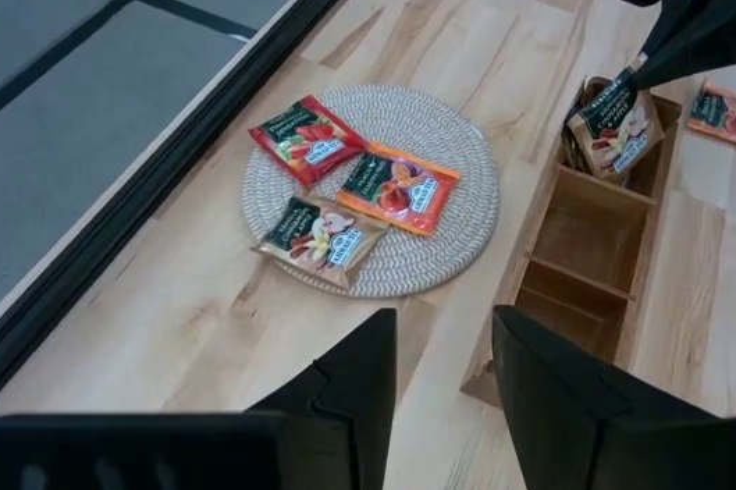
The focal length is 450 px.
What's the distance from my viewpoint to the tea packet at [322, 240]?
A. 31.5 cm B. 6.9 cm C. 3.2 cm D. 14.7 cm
A. 31.5 cm
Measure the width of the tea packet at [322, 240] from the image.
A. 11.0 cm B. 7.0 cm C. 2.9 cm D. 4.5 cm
B. 7.0 cm
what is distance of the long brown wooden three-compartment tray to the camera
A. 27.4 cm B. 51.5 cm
A. 27.4 cm
